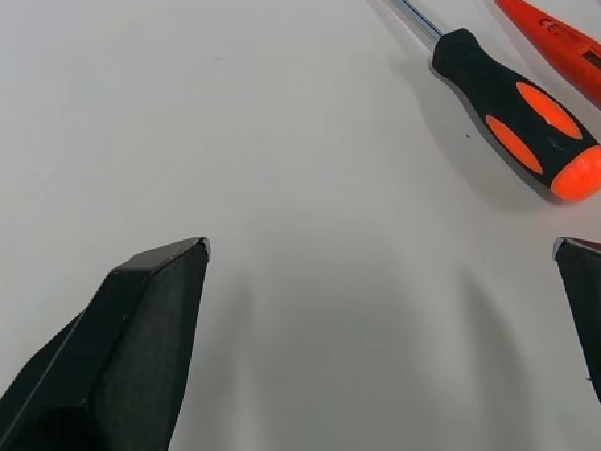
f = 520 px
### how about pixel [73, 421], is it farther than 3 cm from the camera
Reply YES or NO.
YES.

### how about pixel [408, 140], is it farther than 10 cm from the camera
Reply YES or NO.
YES.

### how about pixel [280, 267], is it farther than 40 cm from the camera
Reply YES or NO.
NO.

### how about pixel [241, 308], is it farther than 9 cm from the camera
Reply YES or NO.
YES.

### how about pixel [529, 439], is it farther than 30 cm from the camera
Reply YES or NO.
NO.

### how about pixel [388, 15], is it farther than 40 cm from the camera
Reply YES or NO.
NO.

